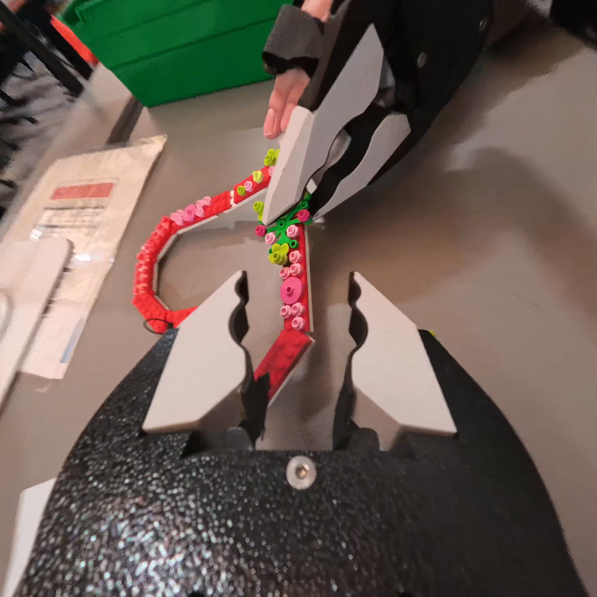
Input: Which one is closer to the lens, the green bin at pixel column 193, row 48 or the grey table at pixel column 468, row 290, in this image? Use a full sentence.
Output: Depth-wise, of the green bin at pixel column 193, row 48 and the grey table at pixel column 468, row 290, the nearer is the grey table.
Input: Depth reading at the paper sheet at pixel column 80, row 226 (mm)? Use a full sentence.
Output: The camera's distance to the paper sheet at pixel column 80, row 226 comes out to 296 mm.
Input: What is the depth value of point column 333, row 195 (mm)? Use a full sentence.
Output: The camera's distance to point column 333, row 195 comes out to 158 mm.
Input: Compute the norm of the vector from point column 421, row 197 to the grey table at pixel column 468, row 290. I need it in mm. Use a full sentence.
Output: The distance of point column 421, row 197 from the grey table at pixel column 468, row 290 is about 78 mm.
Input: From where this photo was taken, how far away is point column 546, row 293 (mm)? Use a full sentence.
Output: Measured from the camera, point column 546, row 293 is 141 mm away.
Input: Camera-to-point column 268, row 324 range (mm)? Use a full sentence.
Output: The picture puts point column 268, row 324 at a depth of 183 mm.
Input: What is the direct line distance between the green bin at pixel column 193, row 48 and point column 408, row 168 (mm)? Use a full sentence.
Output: Going straight from the green bin at pixel column 193, row 48 to point column 408, row 168 covers 279 mm.
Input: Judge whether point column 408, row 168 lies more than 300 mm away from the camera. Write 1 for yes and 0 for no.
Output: 0
